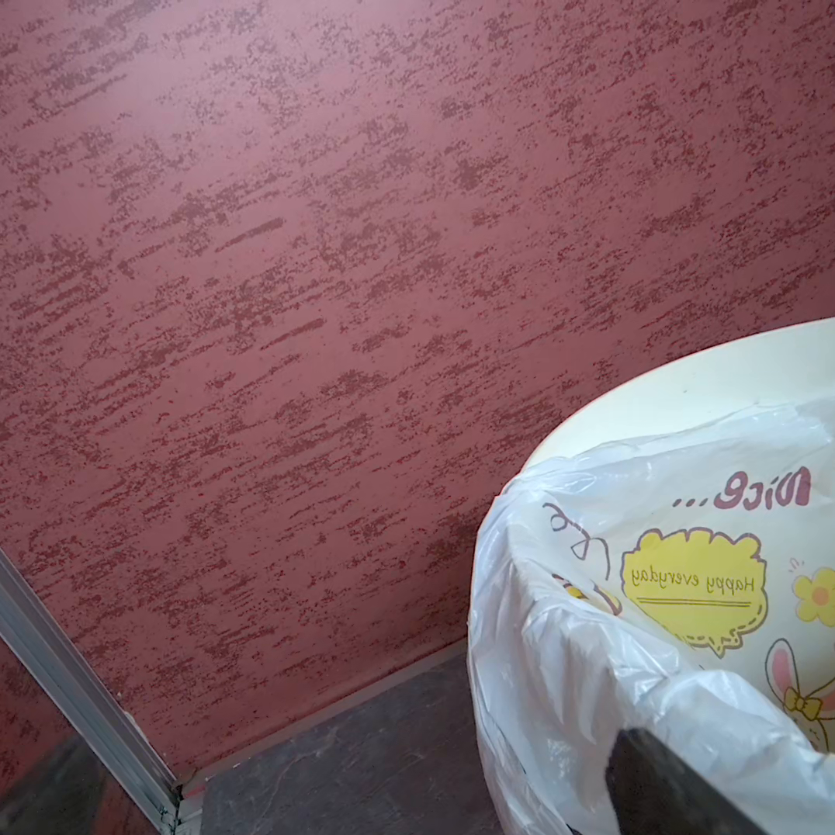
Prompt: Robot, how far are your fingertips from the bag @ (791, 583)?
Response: Estimated at 343 mm.

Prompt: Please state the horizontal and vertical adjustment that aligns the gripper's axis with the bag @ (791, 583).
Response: Go 264 mm right and 115 mm down.

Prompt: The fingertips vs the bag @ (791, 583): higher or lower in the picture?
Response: The fingertips are lower in the picture.

